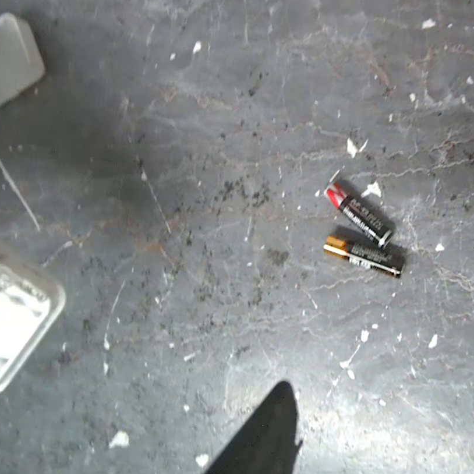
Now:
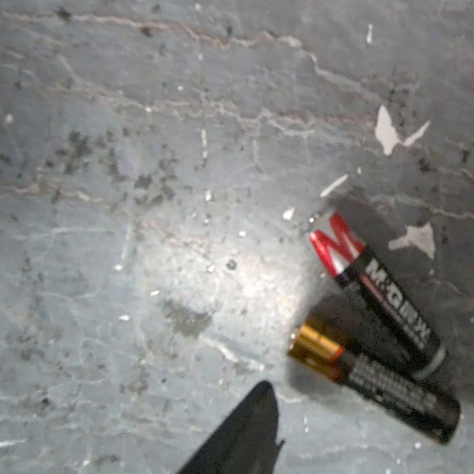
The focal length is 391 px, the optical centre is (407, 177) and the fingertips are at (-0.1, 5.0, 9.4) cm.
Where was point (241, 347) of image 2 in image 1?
[304, 264]
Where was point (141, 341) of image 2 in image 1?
[257, 274]
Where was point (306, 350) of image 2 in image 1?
[331, 252]
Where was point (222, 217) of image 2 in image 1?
[289, 202]
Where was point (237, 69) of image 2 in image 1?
[290, 139]
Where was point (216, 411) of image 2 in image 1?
[295, 304]
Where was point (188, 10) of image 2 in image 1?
[270, 122]
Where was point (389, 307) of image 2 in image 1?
[362, 215]
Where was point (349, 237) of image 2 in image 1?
[342, 190]
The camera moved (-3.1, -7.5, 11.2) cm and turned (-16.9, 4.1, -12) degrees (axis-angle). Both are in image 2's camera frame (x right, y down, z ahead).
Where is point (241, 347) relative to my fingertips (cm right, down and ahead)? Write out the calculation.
Match in image 1: (304, 264)
Lens distortion: small
Without the rotation = (304, 264) rotated by (16.9, -4.1, 12) degrees = (271, 122)
Shift in y = 122 − 347 = -225 px
Pixels from centre = 122 − 177 = -55 px
Depth = (focal length × move down − pixels from centre × move ahead) ÷ shift = (391 × (-7.5) − (-55) × 11.2) ÷ (-225) = (-2932.5 − (-616)) ÷ (-225) = -2316.5 ÷ (-225) = 10.3 cm
Right of the camera ≈ -4.4 cm
Down from the camera ≈ 4.2 cm
Offset = (right, down, depth) − fingertips = (-4.4, 4.2, 10.3) − (-0.1, 5.0, 9.4) = (-4.3, -0.8, 0.9) cm
Between the fingers? maybe
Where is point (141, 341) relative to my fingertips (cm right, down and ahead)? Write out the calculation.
Match in image 1: (257, 274)
Lens distortion: small
Without the rotation = (257, 274) rotated by (16.9, -4.1, 12) degrees = (222, 122)
Shift in y = 122 − 341 = -219 px
Pixels from centre = 122 − 177 = -55 px
Depth = (focal length × move down − pixels from centre × move ahead) ÷ shift = (391 × (-7.5) − (-55) × 11.2) ÷ (-219) = (-2932.5 − (-616)) ÷ (-219) = -2316.5 ÷ (-219) = 10.6 cm
Right of the camera ≈ -7.3 cm
Down from the camera ≈ 4.1 cm
Offset = (right, down, depth) − fingertips = (-7.3, 4.1, 10.6) − (-0.1, 5.0, 9.4) = (-7.2, -0.9, 1.2) cm
Between the fingers? no
